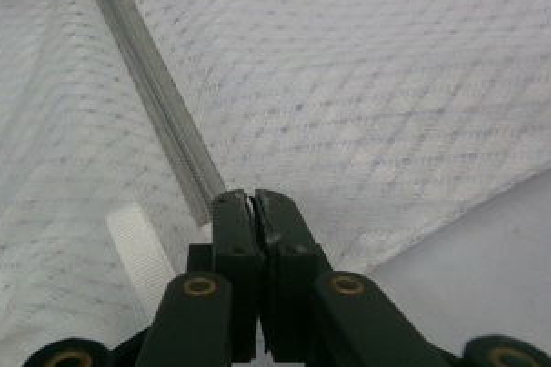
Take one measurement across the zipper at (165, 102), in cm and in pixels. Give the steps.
Real span ~ 1.2 cm
Edge pixels: (147, 111), (179, 97)
Span in pixels = sqrt((179 - 147)**2 + (111 - 97)**2) = 35 px
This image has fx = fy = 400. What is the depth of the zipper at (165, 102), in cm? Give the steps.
Depth = focal length * real span / span in pixels = 400 * 1.2 / 35 = 13.7 cm
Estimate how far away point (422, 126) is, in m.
0.113
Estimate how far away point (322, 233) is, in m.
0.097
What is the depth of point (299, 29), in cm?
14.0
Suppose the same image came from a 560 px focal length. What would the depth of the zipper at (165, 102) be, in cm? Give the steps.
Depth = focal length * real span / span in pixels = 560 * 1.2 / 35 = 19.2 cm
